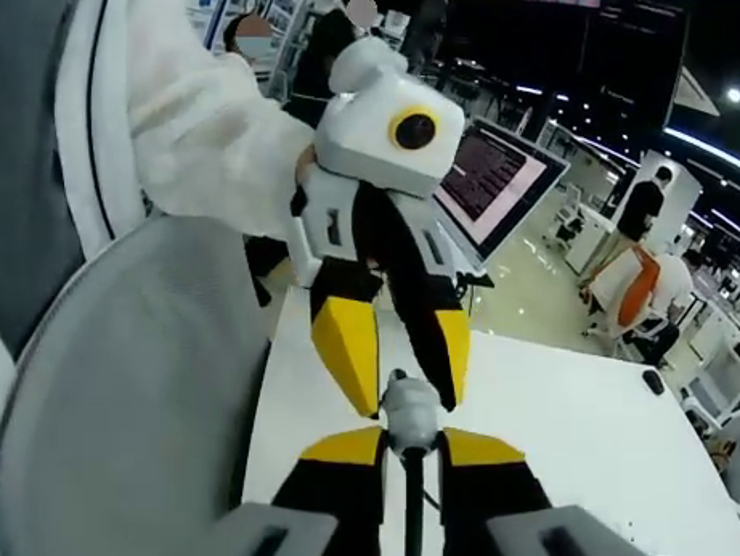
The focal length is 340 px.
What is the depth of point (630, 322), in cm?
219.6
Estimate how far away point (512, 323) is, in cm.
242.7
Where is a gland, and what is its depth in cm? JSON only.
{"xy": [410, 408], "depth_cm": 12.2}
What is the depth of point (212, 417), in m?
0.303
